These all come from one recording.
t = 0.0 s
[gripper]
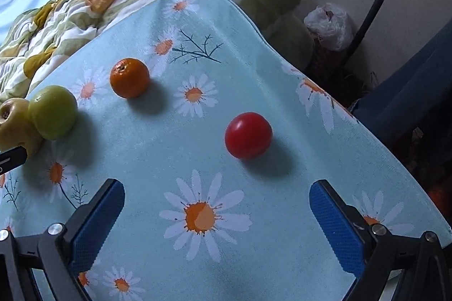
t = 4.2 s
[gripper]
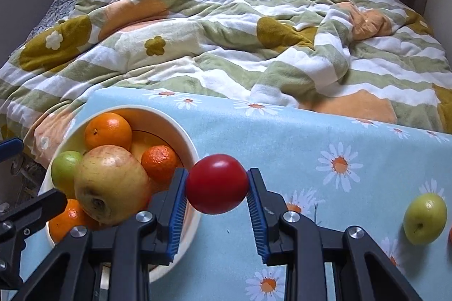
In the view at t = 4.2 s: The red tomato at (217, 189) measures 3.1 centimetres across.
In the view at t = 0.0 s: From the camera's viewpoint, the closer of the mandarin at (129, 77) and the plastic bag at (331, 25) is the mandarin.
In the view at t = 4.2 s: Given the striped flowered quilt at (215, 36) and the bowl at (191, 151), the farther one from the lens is the striped flowered quilt.
